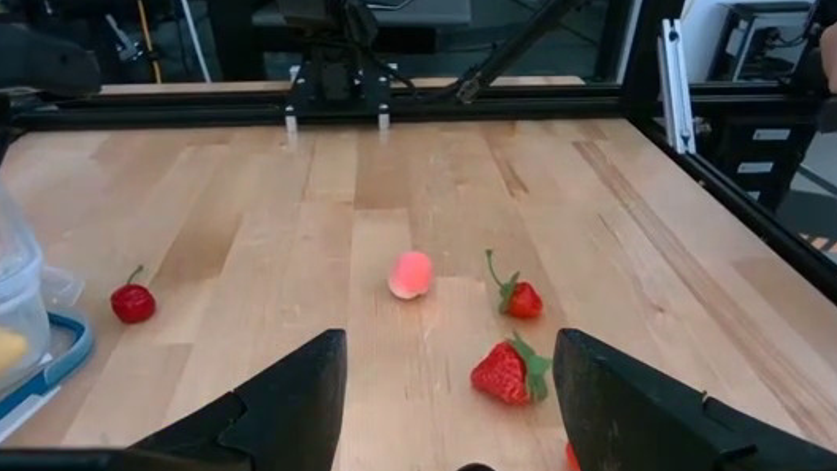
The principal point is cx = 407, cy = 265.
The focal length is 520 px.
**Taking the point where the gripper's fingers meet when closed as the origin, give the x, y, z location of the pink ball in inches along the camera axes, x forward, y right, z up.**
(9.0, -0.3, 0.5)

